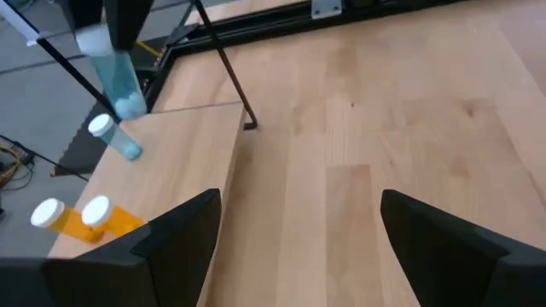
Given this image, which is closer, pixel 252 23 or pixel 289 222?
pixel 289 222

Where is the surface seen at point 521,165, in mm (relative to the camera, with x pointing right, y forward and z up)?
(234, 260, -9)

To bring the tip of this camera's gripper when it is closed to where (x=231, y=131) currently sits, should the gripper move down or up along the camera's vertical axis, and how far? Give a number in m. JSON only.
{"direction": "up", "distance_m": 0.048}

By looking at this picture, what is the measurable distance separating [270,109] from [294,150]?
0.087m

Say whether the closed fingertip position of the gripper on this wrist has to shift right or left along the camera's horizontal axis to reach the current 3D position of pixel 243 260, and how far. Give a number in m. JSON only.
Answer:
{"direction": "left", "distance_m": 0.042}

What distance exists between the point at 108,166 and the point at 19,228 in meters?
1.853

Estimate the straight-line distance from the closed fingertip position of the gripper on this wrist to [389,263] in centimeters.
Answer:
17.9

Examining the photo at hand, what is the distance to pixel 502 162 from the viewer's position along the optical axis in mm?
266

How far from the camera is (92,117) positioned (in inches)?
81.27

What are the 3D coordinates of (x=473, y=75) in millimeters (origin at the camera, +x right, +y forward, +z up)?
(242, 334, 99)

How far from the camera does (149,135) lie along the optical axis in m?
0.366

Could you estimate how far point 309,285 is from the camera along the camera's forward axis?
25.1 centimetres

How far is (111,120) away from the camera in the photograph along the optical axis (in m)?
0.309

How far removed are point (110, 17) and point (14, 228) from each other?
6.970 feet

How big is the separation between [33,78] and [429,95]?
3.665 m

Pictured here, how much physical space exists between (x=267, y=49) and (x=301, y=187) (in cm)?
28.5

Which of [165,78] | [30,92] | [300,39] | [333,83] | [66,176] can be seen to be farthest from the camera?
[30,92]

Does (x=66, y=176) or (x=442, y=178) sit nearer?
(x=442, y=178)

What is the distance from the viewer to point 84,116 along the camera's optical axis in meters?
2.109

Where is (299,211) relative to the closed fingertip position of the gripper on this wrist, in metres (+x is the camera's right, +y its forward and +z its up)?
(0.015, 0.186, -0.039)

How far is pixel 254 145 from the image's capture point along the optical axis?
365 mm

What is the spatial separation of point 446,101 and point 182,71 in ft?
1.426

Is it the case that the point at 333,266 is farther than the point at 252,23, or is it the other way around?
the point at 252,23

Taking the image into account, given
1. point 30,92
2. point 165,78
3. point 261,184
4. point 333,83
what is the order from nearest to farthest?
1. point 261,184
2. point 333,83
3. point 165,78
4. point 30,92

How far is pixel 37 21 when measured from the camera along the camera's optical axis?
3452 mm

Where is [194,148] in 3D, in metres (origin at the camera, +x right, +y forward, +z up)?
(-0.095, 0.328, 0.009)

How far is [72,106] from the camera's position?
2.257 metres
